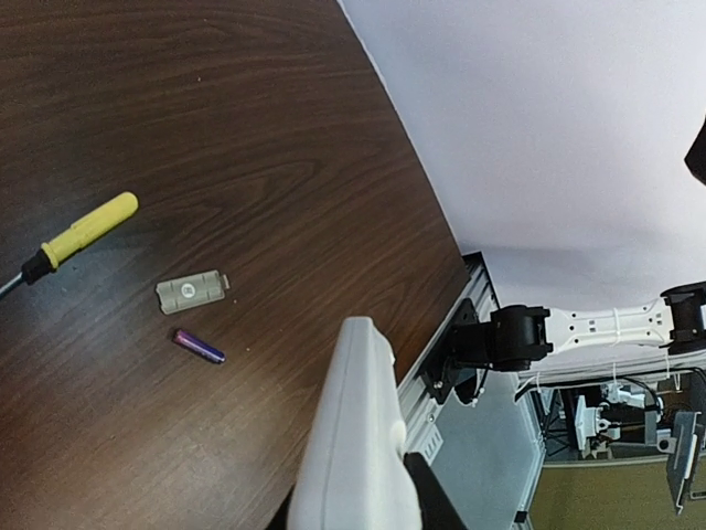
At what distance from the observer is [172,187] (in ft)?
0.904

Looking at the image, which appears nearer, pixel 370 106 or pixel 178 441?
pixel 178 441

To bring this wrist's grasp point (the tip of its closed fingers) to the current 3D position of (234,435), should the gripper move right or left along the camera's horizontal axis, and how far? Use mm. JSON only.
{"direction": "left", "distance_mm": 106}

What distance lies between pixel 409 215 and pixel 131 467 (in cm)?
46.6

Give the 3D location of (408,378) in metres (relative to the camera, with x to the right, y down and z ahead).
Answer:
(0.058, 0.130, 0.461)

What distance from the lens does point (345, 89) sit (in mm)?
491

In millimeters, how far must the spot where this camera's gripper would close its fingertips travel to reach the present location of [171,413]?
209

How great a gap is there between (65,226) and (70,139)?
0.071 meters

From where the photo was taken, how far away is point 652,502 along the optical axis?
174.7 cm

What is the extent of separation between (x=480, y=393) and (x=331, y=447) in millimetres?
589

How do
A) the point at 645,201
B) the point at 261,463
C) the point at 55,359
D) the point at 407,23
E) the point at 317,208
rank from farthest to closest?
the point at 407,23, the point at 645,201, the point at 317,208, the point at 261,463, the point at 55,359

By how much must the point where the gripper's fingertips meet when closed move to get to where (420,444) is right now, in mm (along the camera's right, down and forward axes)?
(74, 165, 353)

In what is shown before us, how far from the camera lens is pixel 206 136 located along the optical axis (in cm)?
30.8

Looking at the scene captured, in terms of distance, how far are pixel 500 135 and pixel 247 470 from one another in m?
0.596

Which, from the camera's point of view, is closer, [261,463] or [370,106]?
[261,463]

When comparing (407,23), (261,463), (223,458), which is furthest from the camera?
(407,23)

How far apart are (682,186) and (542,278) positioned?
317 mm

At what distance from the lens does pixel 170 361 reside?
24.8 centimetres

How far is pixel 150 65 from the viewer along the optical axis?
0.268m

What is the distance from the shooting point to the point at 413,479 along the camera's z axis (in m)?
0.075

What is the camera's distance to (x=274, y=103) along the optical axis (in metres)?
0.381

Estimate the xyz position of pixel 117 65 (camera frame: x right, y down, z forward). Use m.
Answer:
(-0.216, -0.185, 0.242)

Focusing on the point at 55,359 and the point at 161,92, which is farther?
the point at 161,92

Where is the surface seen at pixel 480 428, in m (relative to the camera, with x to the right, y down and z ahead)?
(0.201, 0.260, 0.578)

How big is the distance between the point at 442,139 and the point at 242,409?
1.792ft

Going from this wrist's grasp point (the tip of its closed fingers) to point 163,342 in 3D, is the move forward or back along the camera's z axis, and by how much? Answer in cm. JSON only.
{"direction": "forward", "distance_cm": 15.4}

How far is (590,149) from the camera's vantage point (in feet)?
1.638
